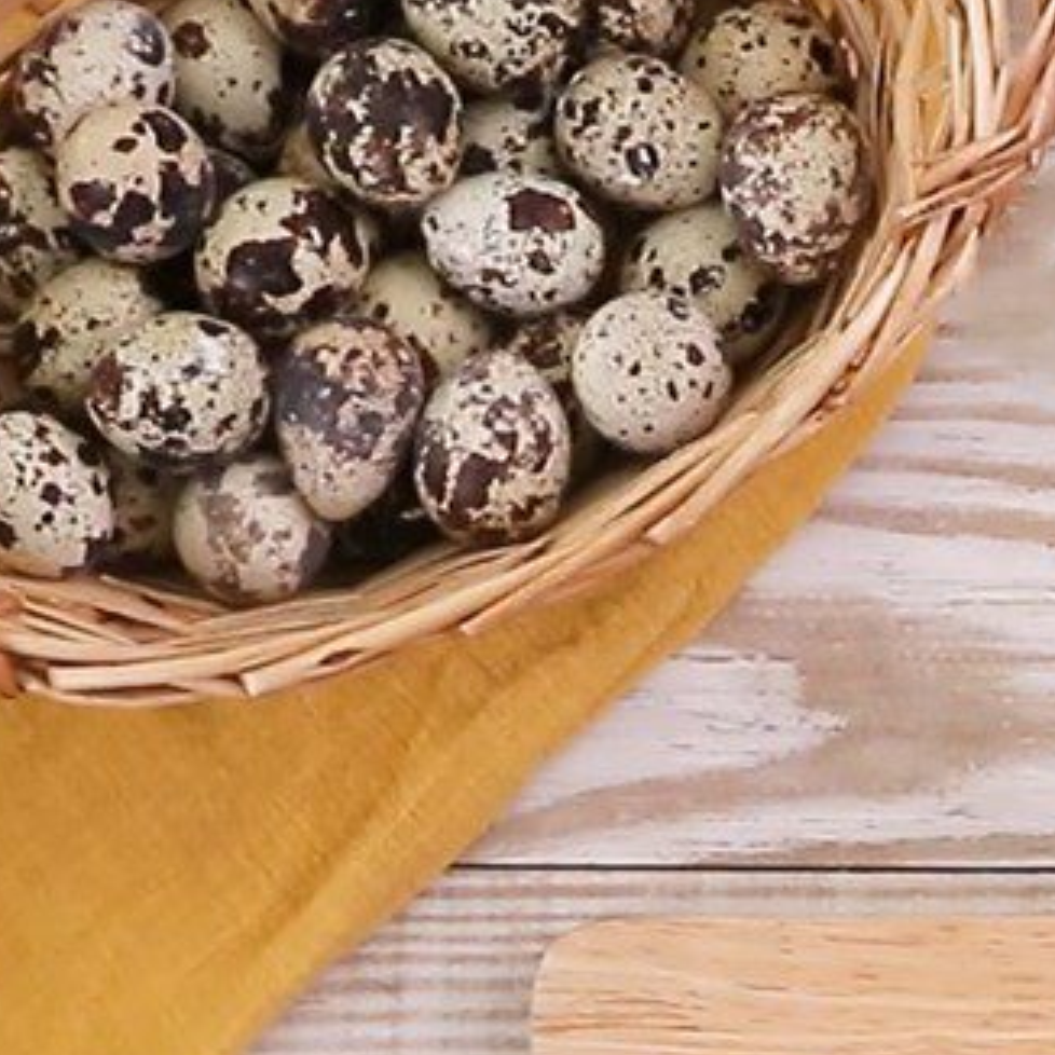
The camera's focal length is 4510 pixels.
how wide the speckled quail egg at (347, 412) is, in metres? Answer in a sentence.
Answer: The real-world width of the speckled quail egg at (347, 412) is close to 0.023 m.
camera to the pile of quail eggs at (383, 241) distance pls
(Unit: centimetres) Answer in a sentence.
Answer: The distance between the lens and the pile of quail eggs at (383, 241) is 73.5 cm.
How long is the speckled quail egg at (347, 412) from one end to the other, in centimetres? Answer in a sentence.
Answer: The estimated length of the speckled quail egg at (347, 412) is 3.3 cm.
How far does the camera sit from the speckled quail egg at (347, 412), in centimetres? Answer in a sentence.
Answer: The speckled quail egg at (347, 412) has a depth from the camera of 70.8 cm.
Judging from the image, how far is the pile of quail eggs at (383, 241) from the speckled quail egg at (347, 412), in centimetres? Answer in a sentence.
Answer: Taking depth into account, the pile of quail eggs at (383, 241) and the speckled quail egg at (347, 412) are 4.1 cm apart.
